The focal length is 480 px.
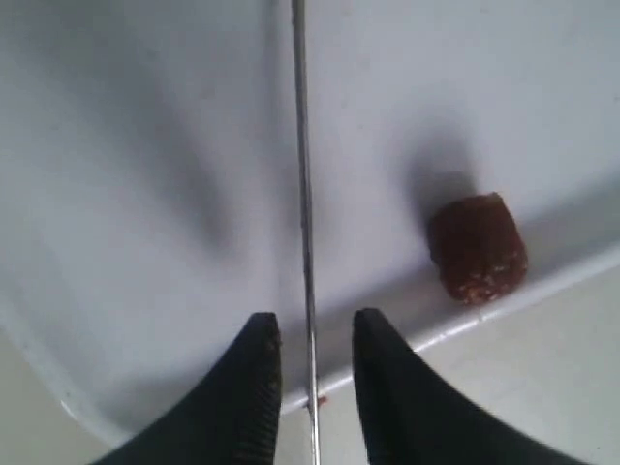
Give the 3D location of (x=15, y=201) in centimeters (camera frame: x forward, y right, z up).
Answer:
(12.2, -7.4, 0.3)

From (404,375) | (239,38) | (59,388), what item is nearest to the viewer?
(404,375)

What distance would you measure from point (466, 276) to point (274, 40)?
7.3cm

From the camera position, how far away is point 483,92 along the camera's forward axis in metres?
0.124

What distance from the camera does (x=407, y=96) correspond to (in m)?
0.122

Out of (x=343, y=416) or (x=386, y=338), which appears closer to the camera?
(x=386, y=338)

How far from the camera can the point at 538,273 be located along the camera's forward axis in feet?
0.443

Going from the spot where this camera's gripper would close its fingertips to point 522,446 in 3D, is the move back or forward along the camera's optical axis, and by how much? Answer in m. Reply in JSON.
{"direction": "back", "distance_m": 0.057}

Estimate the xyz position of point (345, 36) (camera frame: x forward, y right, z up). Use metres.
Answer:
(0.116, 0.009, 0.043)

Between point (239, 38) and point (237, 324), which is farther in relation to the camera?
point (237, 324)

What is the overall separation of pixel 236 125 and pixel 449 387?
0.077 m

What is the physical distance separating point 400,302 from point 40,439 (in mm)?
116

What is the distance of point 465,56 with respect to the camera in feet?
0.394

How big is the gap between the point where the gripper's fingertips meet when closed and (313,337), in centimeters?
2.1

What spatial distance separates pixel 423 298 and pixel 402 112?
54 millimetres

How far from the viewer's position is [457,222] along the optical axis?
0.390 ft

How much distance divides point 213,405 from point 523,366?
116 mm

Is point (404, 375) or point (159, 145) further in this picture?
point (159, 145)

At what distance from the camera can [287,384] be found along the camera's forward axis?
0.461 ft

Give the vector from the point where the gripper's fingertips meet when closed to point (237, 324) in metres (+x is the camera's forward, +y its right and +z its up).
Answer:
(0.019, -0.022, 0.001)

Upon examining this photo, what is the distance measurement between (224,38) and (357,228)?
60 millimetres

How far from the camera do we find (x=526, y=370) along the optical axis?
15.5 cm

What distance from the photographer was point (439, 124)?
12.5cm

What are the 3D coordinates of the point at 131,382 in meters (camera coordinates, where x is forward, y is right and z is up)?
(0.141, -0.052, -0.050)

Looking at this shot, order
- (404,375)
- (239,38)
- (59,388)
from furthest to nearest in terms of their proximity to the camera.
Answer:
1. (59,388)
2. (239,38)
3. (404,375)

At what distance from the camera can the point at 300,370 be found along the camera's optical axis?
0.141 m

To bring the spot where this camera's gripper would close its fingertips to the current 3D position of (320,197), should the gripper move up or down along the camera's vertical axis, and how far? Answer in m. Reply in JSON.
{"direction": "up", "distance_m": 0.038}
